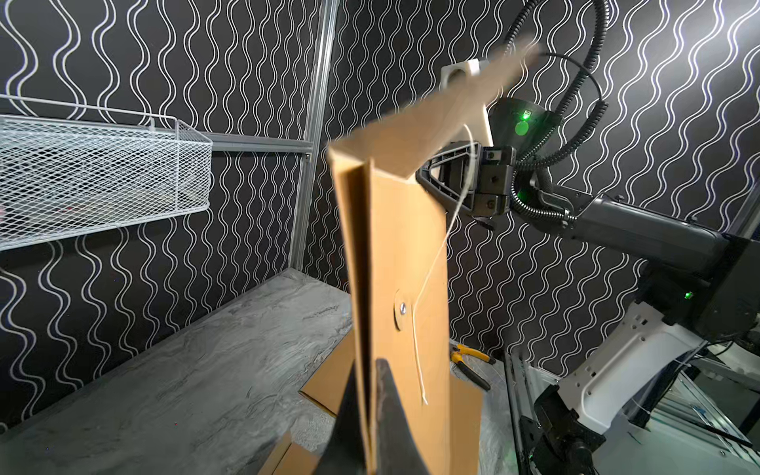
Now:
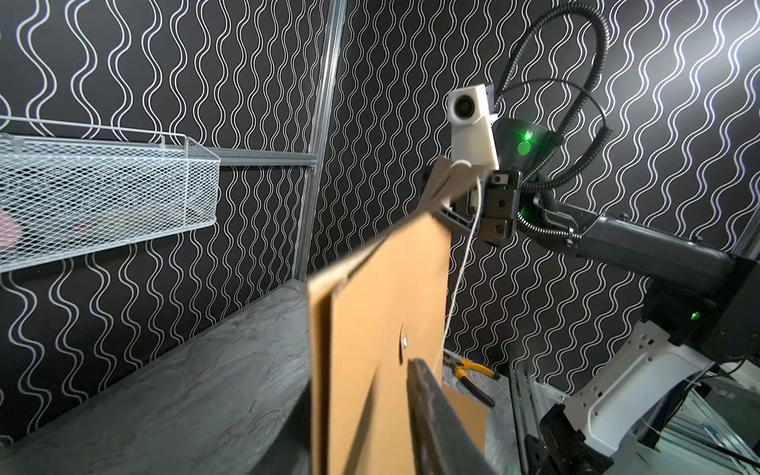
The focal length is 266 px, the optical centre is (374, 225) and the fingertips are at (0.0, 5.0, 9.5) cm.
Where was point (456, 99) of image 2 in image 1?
[450, 73]
